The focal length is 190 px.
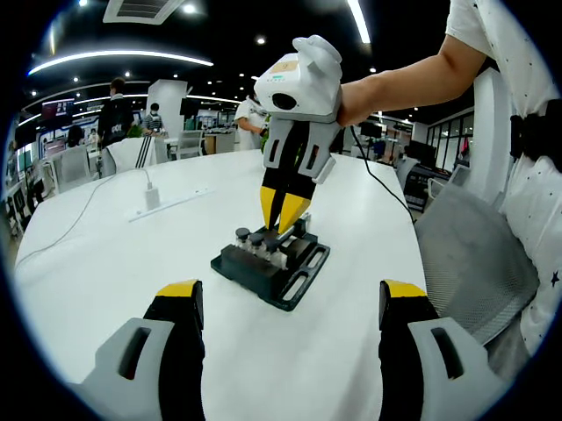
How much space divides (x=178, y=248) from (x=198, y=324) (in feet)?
0.776

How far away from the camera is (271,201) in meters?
0.200

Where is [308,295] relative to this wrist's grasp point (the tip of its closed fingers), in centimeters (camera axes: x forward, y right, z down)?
(10.2, 2.2, 5.8)

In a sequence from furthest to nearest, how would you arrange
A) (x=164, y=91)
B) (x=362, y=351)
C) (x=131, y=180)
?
(x=164, y=91), (x=131, y=180), (x=362, y=351)

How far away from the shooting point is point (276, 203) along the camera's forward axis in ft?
0.669

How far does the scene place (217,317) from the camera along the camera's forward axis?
0.167 meters

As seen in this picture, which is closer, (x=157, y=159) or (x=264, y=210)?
(x=264, y=210)

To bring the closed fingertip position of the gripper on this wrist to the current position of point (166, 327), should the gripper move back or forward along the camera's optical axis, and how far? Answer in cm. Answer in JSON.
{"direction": "back", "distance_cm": 6.1}

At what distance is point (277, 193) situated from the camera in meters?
0.202

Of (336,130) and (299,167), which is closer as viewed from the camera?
(336,130)

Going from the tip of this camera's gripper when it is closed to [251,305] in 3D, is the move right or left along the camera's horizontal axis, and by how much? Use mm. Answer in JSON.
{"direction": "left", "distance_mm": 47}

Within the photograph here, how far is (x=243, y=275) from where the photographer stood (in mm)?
208

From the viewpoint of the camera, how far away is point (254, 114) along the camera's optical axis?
160.9cm

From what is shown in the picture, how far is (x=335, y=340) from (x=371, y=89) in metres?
0.286

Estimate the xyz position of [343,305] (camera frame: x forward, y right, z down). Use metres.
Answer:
(0.203, 0.069, 0.128)

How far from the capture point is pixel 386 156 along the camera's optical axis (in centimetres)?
465.7

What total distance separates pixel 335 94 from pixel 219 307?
0.839 feet

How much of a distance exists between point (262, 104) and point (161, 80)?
645.7 centimetres

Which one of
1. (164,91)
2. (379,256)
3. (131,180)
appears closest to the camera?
(379,256)

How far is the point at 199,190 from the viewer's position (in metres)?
0.526

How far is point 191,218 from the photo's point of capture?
36.5 centimetres

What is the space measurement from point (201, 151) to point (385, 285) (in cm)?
351.5

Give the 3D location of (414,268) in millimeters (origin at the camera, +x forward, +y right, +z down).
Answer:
(269, 228, 117)

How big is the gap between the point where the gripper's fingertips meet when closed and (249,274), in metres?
0.100

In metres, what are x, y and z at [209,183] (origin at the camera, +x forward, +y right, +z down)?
(0.596, -0.273, -0.072)

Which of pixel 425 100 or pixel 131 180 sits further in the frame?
pixel 131 180

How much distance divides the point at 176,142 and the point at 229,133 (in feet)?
6.715
